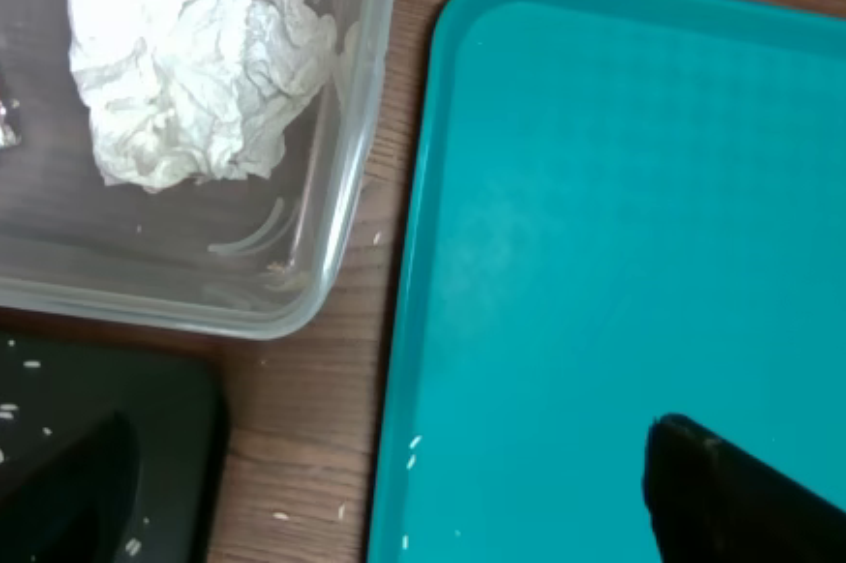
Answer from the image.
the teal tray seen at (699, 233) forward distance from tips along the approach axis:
20.5 centimetres
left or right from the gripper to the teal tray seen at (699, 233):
Right
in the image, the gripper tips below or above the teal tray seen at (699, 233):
Below
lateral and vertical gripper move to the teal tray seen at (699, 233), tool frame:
Right by 15.2 centimetres / down by 7.2 centimetres
